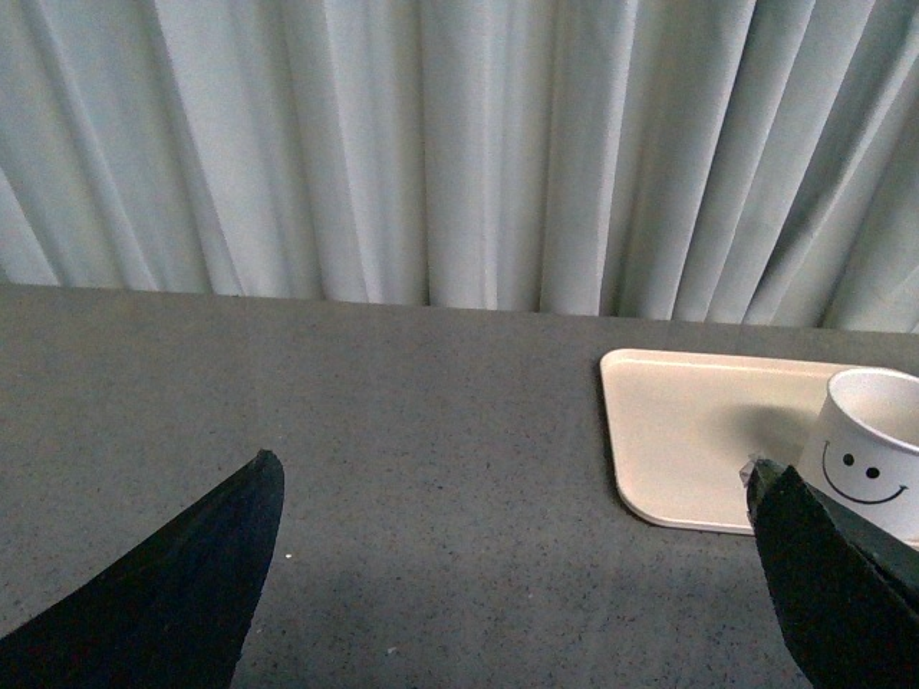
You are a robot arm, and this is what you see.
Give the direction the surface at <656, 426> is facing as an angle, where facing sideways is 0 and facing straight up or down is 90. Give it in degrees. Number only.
89
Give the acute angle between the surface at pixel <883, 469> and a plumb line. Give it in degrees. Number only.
0
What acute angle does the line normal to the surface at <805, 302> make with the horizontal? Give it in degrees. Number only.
7
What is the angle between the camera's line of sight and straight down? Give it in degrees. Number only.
61
